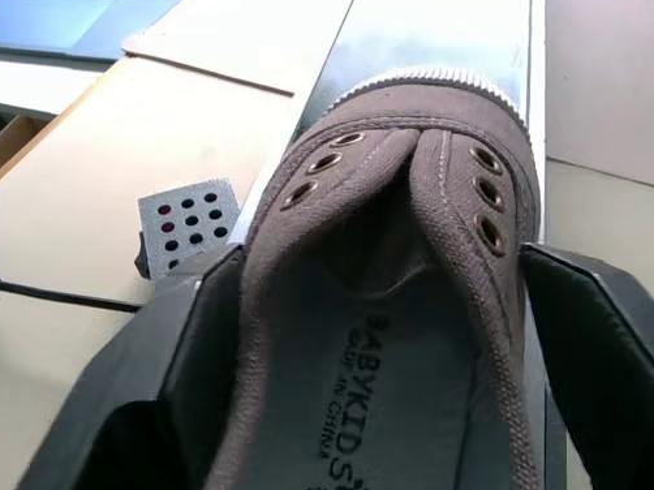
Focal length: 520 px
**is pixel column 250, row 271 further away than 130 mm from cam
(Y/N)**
N

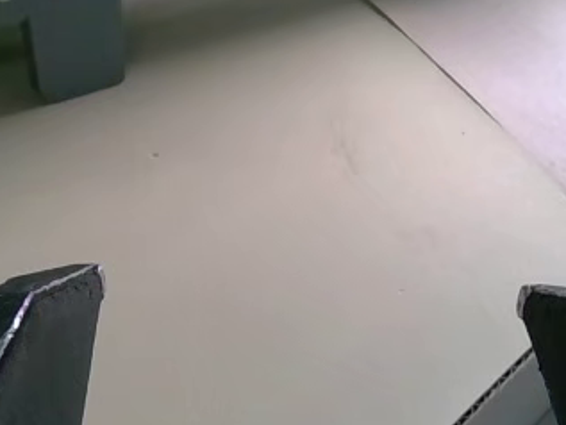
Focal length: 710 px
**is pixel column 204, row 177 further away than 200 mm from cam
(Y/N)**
Y

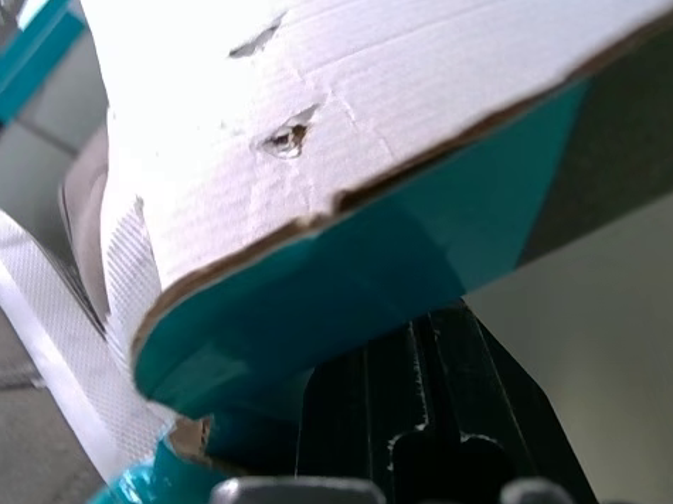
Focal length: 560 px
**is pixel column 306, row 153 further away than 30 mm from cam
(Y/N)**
Y

